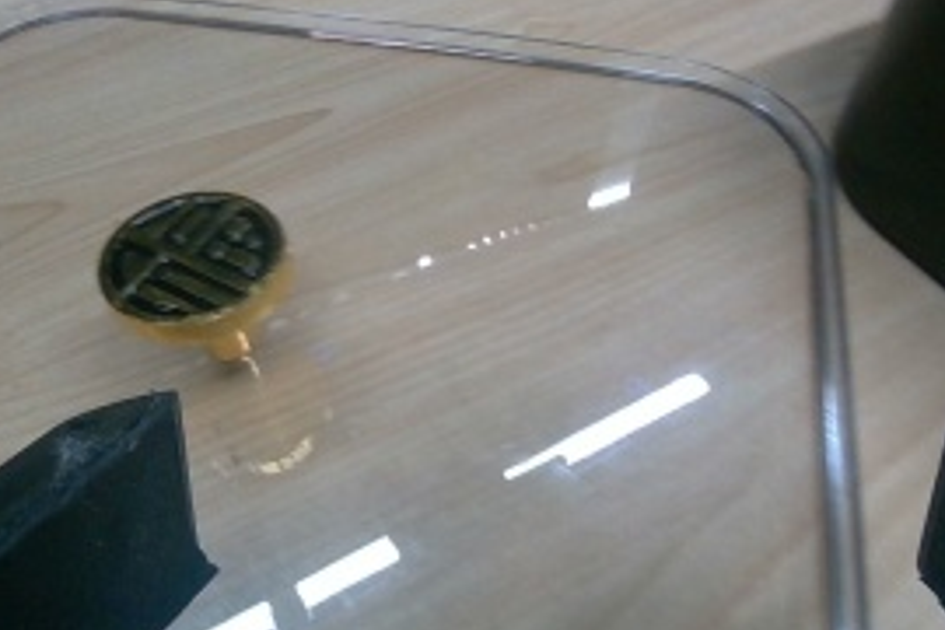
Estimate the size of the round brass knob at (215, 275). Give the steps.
True size ~ 3.1 cm
Edge pixels: (120, 228), (273, 304)
Size in the image = sqrt((273 - 120)**2 + (304 - 228)**2) = 171 px
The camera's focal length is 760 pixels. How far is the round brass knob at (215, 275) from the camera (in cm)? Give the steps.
Distance = focal length * true size / size in the image = 760 * 3.1 / 171 = 13.8 cm
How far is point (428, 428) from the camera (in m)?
0.152
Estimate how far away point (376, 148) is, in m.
0.199
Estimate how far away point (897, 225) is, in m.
0.178
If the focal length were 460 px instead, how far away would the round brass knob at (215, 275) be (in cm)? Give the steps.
Distance = focal length * true size / size in the image = 460 * 3.1 / 171 = 8.3 cm
